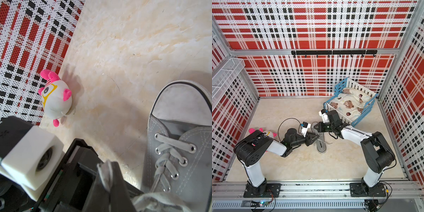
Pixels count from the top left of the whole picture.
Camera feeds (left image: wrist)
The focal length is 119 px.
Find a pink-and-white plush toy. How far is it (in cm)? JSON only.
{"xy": [57, 99], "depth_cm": 36.1}
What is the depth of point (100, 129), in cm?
29.0
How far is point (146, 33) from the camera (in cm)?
25.9
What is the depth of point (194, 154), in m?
0.13
